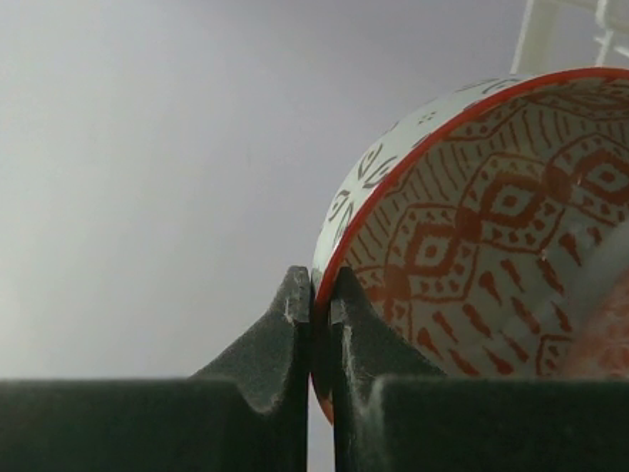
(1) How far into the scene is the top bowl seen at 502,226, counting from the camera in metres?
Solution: 0.179 metres.
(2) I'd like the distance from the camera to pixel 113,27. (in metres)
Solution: 0.546 metres.
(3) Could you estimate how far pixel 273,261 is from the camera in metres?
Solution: 0.564 metres.
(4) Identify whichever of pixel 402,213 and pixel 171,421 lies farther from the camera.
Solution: Pixel 402,213.
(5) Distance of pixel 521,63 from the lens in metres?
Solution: 0.232 metres.
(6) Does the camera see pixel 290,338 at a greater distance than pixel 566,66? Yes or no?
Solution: No.
